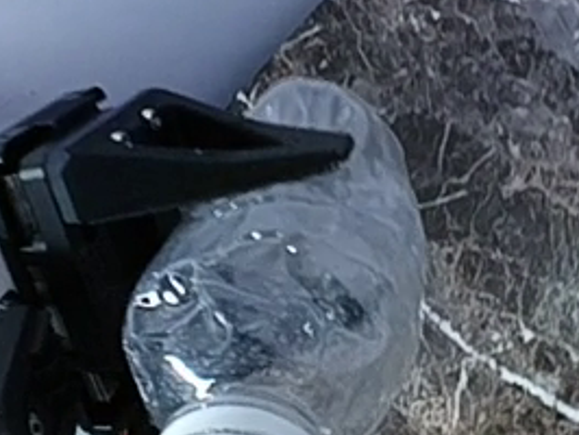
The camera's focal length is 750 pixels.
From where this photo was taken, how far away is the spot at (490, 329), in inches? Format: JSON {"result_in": 16.3}
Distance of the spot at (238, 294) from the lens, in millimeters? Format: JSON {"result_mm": 151}
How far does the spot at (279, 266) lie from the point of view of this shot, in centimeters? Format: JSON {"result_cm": 15.9}
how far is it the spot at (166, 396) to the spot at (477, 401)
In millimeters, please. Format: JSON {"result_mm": 296}
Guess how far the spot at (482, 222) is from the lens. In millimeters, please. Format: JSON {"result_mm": 448}
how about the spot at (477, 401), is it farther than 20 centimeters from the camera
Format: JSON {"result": true}
